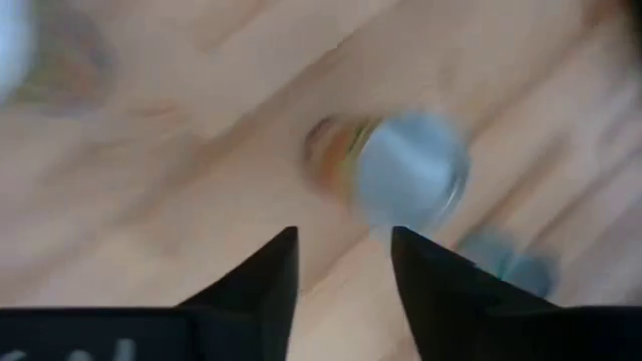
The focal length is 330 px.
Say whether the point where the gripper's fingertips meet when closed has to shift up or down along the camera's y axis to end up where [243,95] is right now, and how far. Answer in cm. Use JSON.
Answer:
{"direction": "up", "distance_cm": 8.0}

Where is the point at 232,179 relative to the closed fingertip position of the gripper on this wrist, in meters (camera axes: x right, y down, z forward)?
(-0.074, -0.021, 0.128)

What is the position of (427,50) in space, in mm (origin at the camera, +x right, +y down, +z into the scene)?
(87, -107, 263)

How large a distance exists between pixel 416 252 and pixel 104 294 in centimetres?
23.2

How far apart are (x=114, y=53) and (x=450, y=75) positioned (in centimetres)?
24.9

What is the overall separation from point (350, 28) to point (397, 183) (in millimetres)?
127

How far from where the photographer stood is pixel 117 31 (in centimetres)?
20.0

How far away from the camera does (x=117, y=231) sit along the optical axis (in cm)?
22.1

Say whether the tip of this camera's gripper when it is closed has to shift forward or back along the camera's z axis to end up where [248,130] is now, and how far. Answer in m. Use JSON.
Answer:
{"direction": "forward", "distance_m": 0.125}

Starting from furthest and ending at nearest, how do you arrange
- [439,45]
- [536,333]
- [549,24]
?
1. [549,24]
2. [439,45]
3. [536,333]

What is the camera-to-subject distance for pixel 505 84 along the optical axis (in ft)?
0.953

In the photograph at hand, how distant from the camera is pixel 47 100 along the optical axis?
19.6 cm

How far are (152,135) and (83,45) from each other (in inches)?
2.54

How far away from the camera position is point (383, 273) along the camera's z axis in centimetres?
29.0

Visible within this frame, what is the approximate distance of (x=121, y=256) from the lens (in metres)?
0.224

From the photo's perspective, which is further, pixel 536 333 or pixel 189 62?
pixel 189 62

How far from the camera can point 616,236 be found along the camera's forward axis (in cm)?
37.3

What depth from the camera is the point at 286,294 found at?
82mm

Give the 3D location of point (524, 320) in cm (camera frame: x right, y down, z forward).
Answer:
(3.0, 2.0, 4.8)

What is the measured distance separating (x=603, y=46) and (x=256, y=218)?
0.367 m

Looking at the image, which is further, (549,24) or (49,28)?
(549,24)

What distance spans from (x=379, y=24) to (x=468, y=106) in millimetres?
107

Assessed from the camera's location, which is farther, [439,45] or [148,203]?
[439,45]

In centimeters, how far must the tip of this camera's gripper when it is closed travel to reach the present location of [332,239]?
16.2

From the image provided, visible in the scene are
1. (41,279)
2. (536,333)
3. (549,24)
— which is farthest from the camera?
(549,24)

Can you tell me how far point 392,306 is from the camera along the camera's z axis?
0.983 ft

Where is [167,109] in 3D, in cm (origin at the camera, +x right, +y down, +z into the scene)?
(-10.2, -4.9, 21.6)
